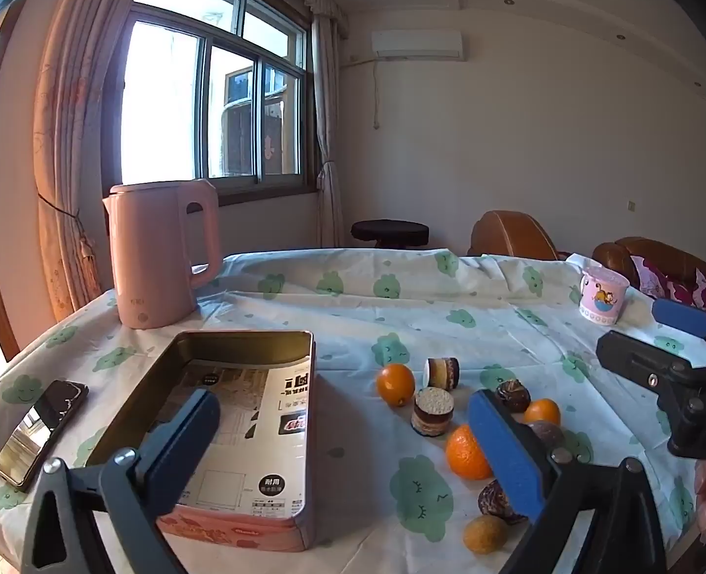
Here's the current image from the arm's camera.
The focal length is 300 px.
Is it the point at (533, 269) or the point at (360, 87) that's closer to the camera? the point at (533, 269)
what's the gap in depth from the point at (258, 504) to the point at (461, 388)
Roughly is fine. 12 centimeters
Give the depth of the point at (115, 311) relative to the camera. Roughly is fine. 38 centimeters
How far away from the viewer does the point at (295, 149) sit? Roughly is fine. 218 centimeters
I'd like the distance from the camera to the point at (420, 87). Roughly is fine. 214 centimeters
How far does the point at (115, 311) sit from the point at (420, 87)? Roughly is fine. 268 centimeters
